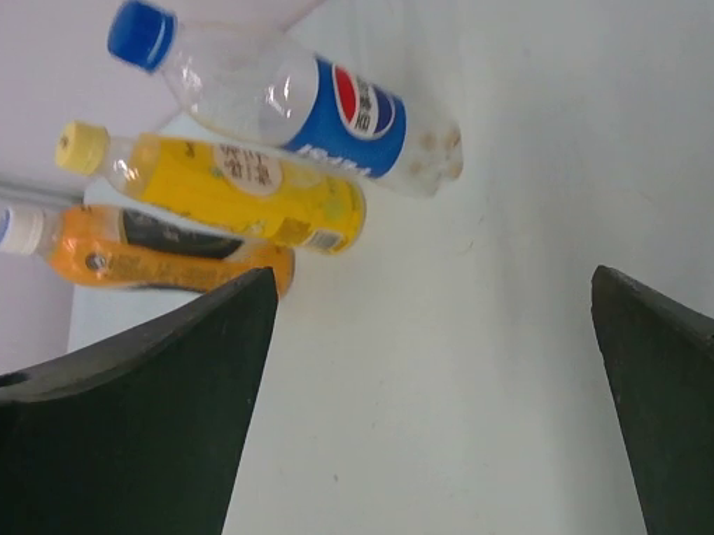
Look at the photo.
If the robot picked up the orange bottle at (98,247), would it need to carry it left or right to reach the yellow bottle at (238,191)?

right

The orange bottle at (98,247) is where the blue cap at (142,31) needs to go. Does it have to move closer to the camera or farther from the camera?

farther

What displacement of the dark blue label at (353,129), in camera-frame left/right, up/down and forward/back, would make it coincide with the orange bottle at (98,247)? (in inches)

7.4 to the left, 2.9 down and 2.2 forward

The blue cap at (142,31) stays where it is. Does the dark blue label at (353,129) need to be moved left or right to reach it?

left

in the picture, is the yellow bottle at (238,191) down or up relative to the blue cap at (142,31)?

down

The yellow bottle at (238,191) stays put while the blue cap at (142,31) is moved to it. Is that move closer to the camera or farther from the camera?

farther

